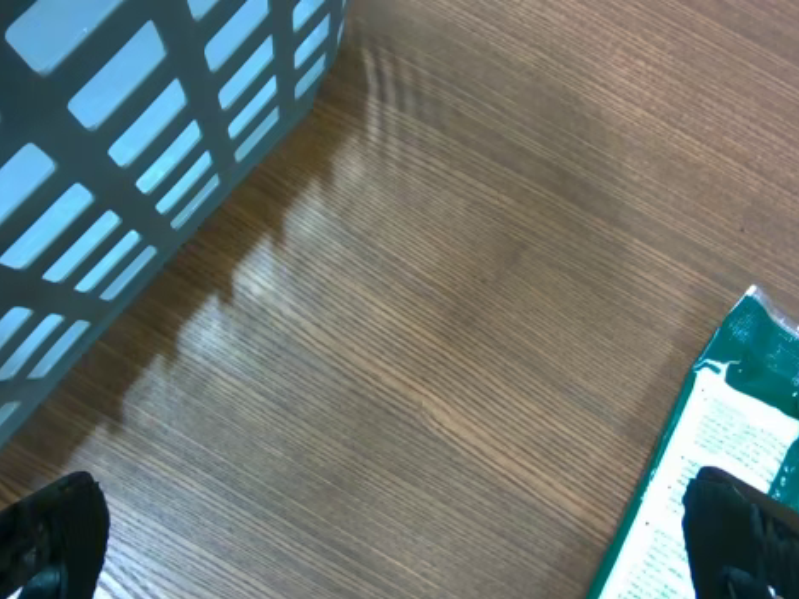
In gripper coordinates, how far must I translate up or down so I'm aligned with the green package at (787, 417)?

87 millimeters down

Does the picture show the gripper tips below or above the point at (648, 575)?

Above

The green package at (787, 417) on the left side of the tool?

No

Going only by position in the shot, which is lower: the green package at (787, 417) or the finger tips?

The finger tips

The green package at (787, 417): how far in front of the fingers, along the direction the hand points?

137 millimeters

